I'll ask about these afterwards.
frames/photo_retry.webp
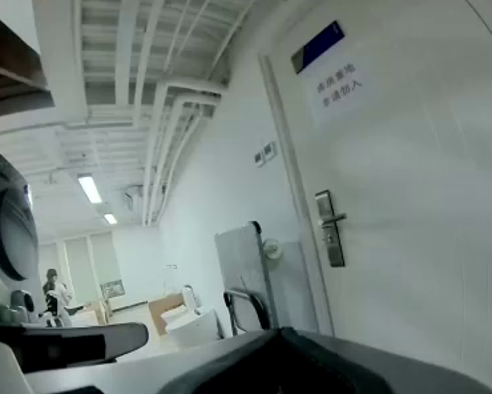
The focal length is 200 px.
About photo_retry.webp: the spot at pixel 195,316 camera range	227 centimeters
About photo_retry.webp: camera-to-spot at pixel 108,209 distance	438 centimeters
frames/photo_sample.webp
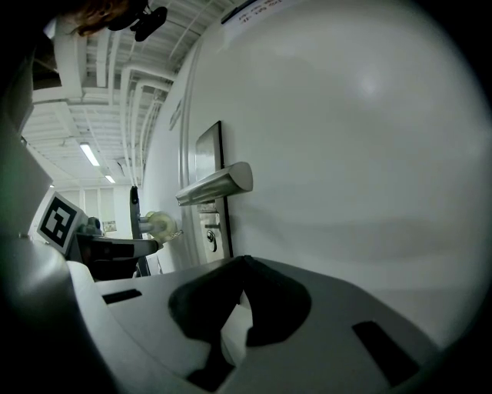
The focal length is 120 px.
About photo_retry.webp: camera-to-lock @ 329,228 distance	77 centimeters
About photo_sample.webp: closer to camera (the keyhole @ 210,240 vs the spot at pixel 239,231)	the spot at pixel 239,231
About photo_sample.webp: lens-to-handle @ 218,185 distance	8 centimeters
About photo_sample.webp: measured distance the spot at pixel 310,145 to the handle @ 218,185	9 centimeters
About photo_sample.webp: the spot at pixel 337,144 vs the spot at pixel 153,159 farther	the spot at pixel 153,159
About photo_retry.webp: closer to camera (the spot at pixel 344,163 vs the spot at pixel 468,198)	the spot at pixel 468,198
